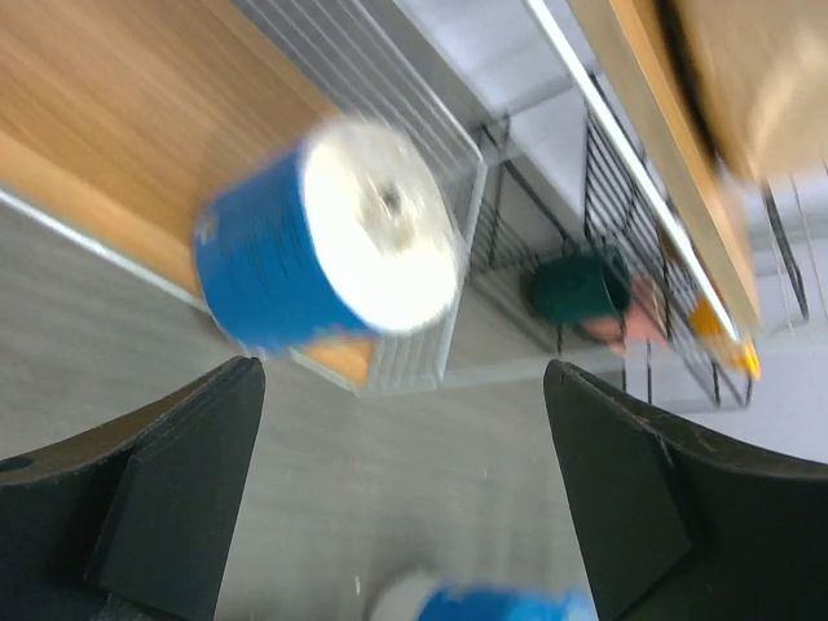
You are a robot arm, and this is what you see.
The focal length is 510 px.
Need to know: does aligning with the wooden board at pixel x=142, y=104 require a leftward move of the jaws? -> yes
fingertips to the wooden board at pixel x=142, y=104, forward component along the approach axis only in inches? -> 7.2
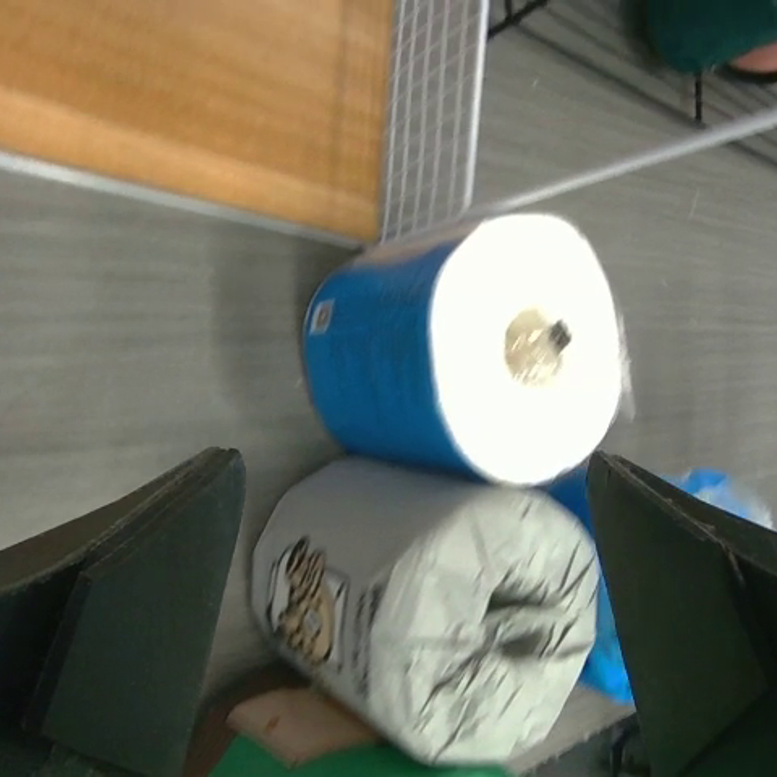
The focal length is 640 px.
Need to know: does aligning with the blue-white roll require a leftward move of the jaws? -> no
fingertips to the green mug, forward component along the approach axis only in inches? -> 14.7
